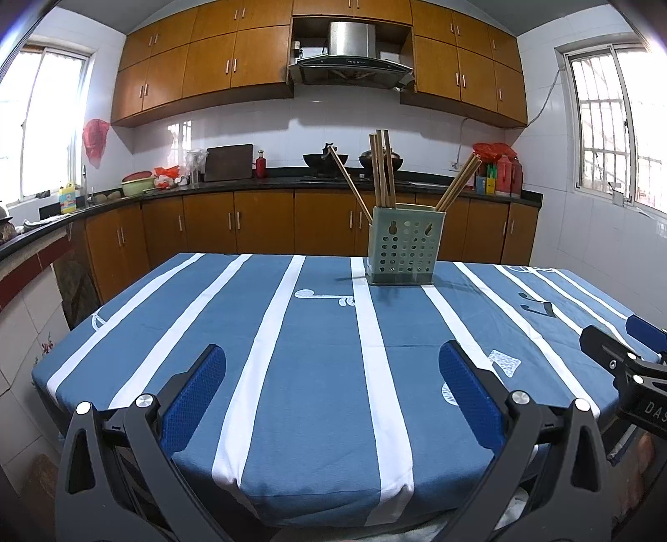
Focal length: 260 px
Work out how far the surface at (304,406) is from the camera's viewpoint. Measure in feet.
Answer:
0.7
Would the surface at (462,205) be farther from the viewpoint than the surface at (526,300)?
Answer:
Yes
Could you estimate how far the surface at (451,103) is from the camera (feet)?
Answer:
5.1
